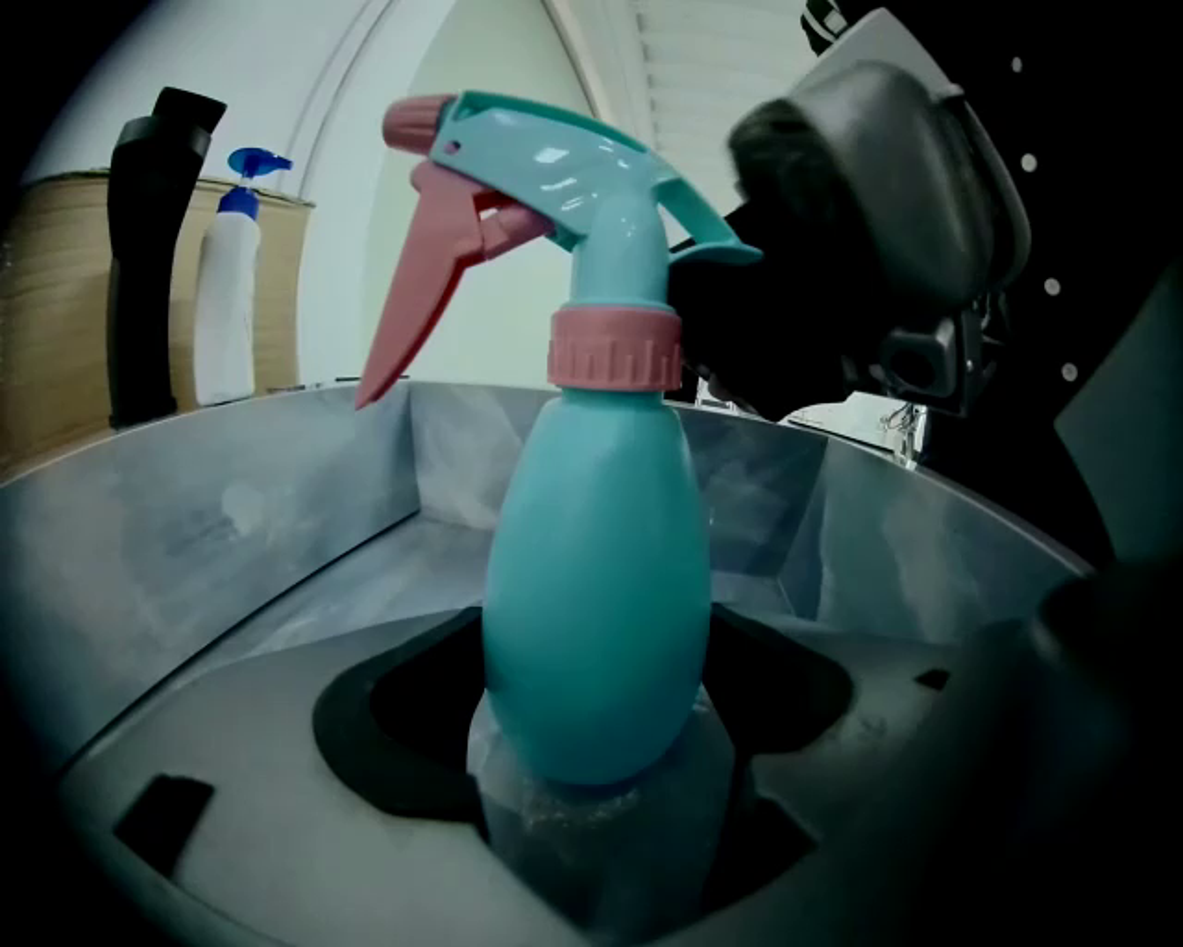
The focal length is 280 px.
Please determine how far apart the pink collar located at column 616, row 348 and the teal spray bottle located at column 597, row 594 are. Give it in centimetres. Approx. 5.3 centimetres
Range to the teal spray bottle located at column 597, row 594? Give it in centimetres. Approx. 5.6 centimetres
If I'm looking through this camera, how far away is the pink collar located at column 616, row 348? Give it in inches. Approx. 2.3 inches
